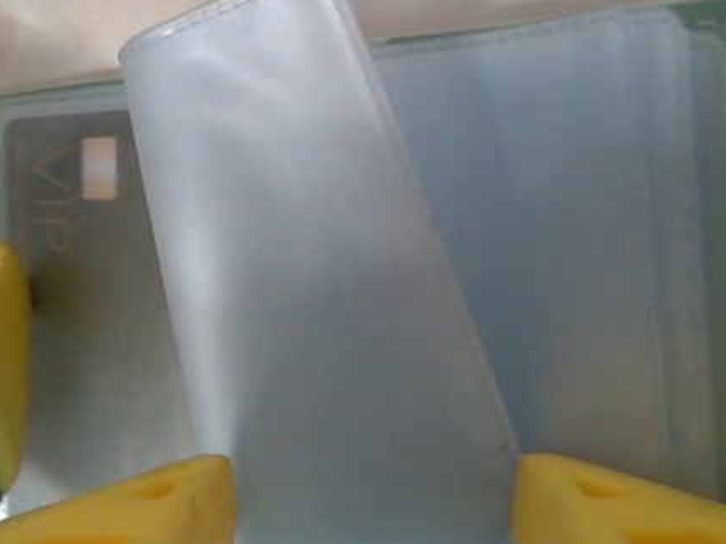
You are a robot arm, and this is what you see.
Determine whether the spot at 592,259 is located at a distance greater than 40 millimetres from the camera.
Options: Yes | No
Yes
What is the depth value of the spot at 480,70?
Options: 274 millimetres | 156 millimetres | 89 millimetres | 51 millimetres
89 millimetres
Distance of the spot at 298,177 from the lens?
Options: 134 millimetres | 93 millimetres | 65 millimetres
93 millimetres
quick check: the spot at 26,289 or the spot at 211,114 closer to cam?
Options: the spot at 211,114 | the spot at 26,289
the spot at 211,114
